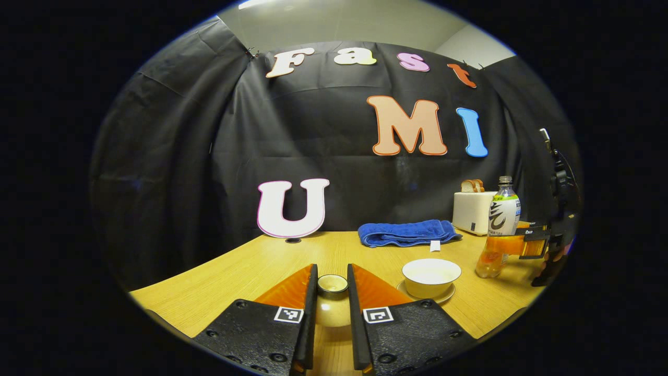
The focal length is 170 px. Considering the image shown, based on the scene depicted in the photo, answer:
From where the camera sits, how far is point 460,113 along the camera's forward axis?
1.826 feet

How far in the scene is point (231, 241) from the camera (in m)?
0.557

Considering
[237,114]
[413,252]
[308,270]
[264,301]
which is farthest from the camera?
[237,114]

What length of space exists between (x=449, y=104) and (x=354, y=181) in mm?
676

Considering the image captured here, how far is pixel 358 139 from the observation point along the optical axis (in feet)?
2.134

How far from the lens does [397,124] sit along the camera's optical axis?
24.18 inches

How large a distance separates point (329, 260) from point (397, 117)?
65.5cm

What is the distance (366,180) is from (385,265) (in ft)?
1.332

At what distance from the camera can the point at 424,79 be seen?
23.63 inches

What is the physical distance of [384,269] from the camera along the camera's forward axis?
0.976 ft

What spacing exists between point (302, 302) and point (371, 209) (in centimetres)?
60.2

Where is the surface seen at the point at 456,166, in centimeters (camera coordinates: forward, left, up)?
(59.6, -54.9, 11.6)

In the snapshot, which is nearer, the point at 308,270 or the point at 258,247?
the point at 308,270

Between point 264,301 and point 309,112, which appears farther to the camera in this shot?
point 309,112

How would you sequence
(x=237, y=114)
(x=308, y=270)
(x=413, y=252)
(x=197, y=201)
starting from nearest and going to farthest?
1. (x=308, y=270)
2. (x=413, y=252)
3. (x=197, y=201)
4. (x=237, y=114)

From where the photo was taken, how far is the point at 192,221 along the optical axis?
43.5 centimetres

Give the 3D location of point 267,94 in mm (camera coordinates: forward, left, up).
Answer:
(686, 342, 561)

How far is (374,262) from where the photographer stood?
33.7cm

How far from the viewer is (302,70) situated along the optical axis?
0.678 m

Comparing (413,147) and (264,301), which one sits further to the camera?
(413,147)

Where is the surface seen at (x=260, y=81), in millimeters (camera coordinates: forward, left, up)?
(661, 393, 662)

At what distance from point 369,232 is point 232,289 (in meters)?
0.416

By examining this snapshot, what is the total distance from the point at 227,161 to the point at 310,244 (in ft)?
1.603
